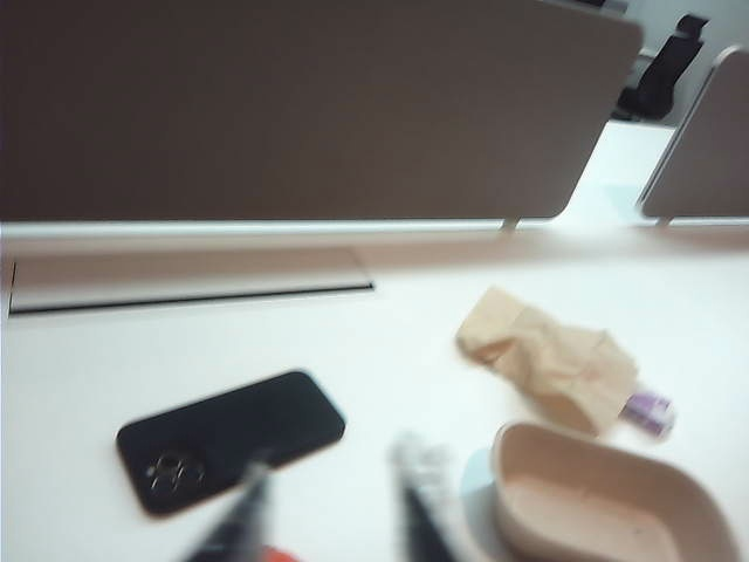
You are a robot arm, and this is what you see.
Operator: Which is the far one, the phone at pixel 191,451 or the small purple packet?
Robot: the small purple packet
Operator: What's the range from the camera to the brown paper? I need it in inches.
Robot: 22.3 in
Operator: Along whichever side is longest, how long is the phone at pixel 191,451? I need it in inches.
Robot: 6.4 in
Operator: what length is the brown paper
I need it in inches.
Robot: 8.1 in
